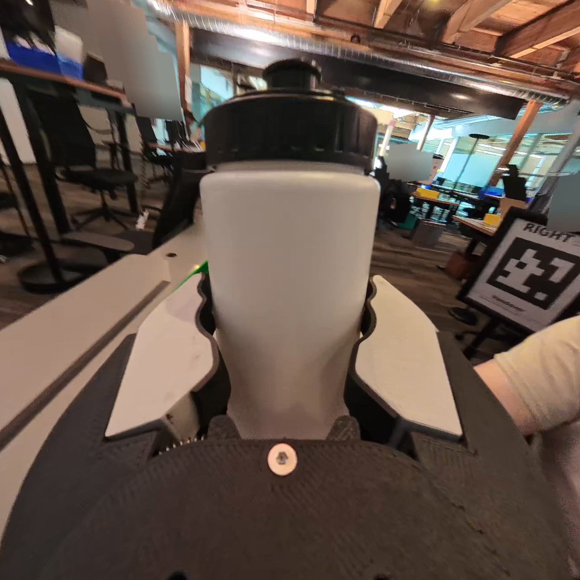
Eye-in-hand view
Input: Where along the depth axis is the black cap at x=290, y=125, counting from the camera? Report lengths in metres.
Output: 0.072
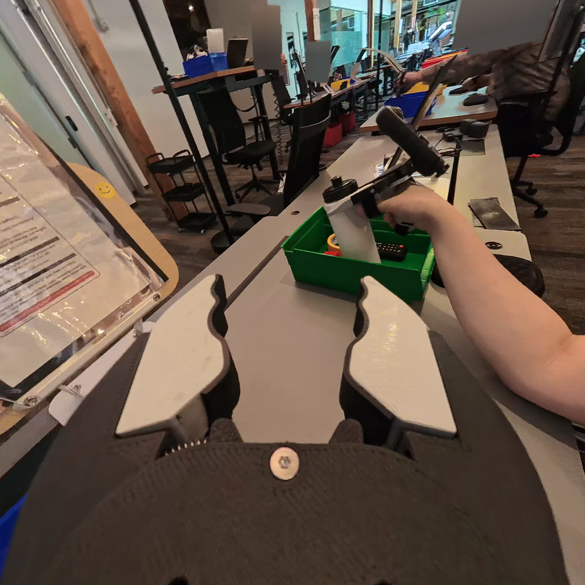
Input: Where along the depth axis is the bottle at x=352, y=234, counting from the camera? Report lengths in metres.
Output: 0.460
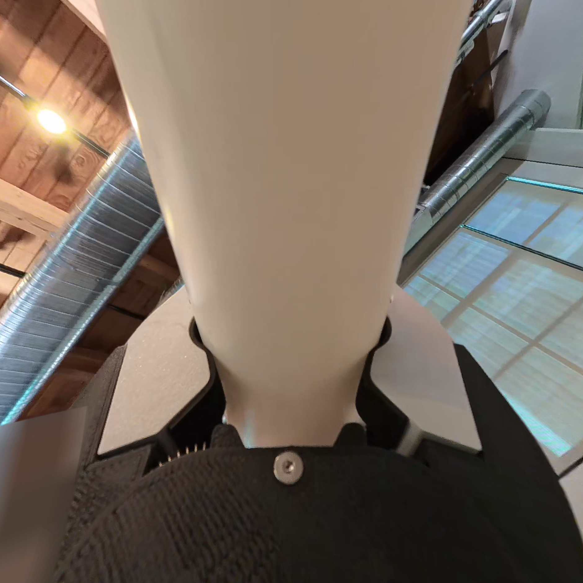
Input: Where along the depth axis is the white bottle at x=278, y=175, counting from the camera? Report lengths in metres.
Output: 0.046
